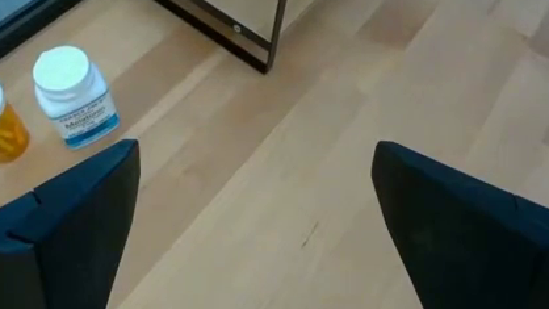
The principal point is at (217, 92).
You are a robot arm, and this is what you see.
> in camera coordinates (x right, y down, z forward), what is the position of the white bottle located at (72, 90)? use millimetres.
-100, -1, 293
